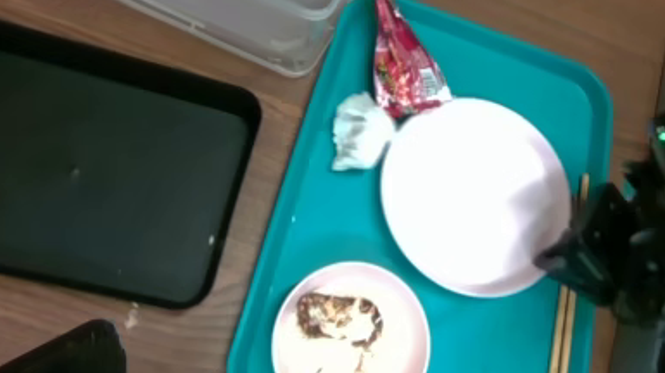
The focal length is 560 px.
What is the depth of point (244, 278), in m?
0.46
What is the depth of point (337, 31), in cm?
54.0
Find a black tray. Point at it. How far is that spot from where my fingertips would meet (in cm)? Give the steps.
Where the fingertips would meet: pixel (388, 352), depth ≈ 9.5 cm
Black tray: pixel (44, 154), depth ≈ 44.6 cm
Forward = object depth - fingertip depth = 44.6 - 9.5 = 35.1 cm
Right of the fingertips ≈ -27.9 cm
Down from the fingertips ≈ -3.3 cm
Total distance = √(forward² + right² + down²) = √(35.1² + (-27.9)² + (-3.3)²) = 45.0 cm
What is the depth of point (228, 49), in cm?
51.4
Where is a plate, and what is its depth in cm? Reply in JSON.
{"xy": [474, 183], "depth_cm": 53.7}
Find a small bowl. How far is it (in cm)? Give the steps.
Position in the image: (348, 278)
Opposite edges: (272, 347), (429, 347)
Apparent span = 429 - 272 = 157 px
True span ≈ 12.6 cm
Distance from the camera = focal length × true span / apparent span = 560 × 12.6 / 157 = 44.9 cm
